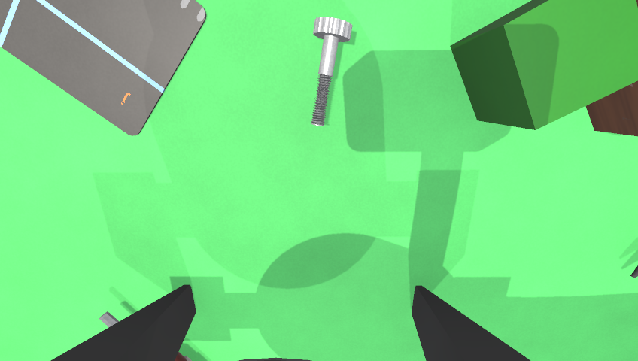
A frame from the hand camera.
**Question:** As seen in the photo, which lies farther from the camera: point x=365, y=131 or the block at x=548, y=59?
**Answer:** Point x=365, y=131 lies farther out.

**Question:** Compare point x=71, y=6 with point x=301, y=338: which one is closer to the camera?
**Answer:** Point x=71, y=6, by the look of it.

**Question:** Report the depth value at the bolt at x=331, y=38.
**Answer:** It's 8.4 cm away.

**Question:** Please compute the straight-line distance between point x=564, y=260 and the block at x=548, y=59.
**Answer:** 9.6 cm

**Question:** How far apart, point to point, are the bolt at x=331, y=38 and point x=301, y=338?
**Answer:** roughly 13.1 cm

